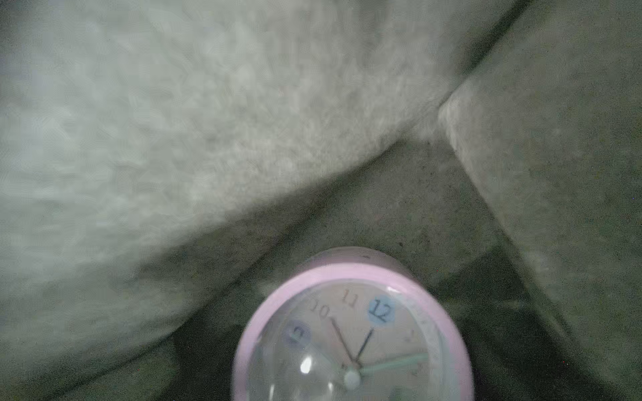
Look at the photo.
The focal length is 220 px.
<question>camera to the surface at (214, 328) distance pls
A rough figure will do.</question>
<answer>13 centimeters</answer>
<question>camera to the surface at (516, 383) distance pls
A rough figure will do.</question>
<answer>6 centimeters</answer>
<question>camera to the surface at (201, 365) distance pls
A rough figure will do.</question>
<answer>7 centimeters</answer>
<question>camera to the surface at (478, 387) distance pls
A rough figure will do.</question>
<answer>8 centimeters</answer>
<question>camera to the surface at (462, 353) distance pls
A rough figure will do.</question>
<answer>7 centimeters</answer>
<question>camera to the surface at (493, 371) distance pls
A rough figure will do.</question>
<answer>7 centimeters</answer>
